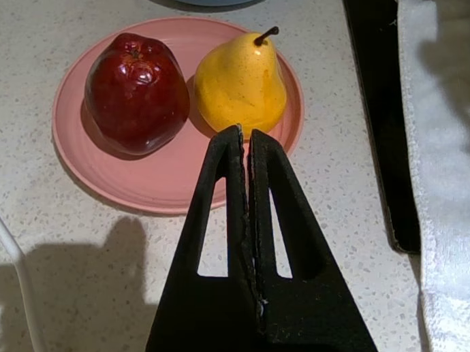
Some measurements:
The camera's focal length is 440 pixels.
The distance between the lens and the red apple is 262 millimetres.
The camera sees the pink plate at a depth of 300 millimetres.
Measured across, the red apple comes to 62 millimetres.
